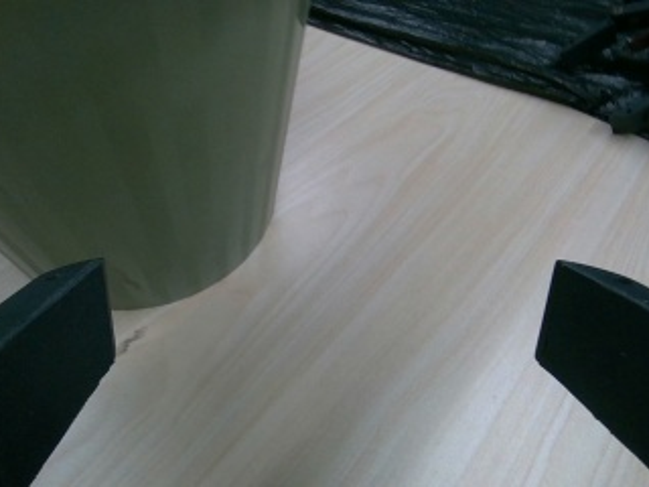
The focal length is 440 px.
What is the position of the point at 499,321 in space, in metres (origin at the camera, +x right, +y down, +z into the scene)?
(0.095, 0.043, 0.248)

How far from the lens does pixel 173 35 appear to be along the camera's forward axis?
115mm

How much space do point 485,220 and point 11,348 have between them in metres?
0.28

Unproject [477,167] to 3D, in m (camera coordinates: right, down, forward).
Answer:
(0.106, -0.053, 0.316)

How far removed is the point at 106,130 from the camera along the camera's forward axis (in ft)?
0.42

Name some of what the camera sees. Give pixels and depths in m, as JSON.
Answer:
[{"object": "bucket wall", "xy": [90, 130], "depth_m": 0.124}]

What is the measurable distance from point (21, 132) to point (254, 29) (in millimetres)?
75

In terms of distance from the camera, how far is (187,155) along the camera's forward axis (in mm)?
153

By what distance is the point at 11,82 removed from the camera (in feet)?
0.34

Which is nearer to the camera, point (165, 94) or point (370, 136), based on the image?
point (165, 94)

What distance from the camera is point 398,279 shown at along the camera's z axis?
256 mm

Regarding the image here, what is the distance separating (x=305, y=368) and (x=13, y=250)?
14.3cm

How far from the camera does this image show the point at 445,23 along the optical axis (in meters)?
0.42

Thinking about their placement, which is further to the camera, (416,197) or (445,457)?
(416,197)

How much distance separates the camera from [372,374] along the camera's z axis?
0.22 m

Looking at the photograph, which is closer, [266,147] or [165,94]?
[165,94]

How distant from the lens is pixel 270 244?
0.26 metres
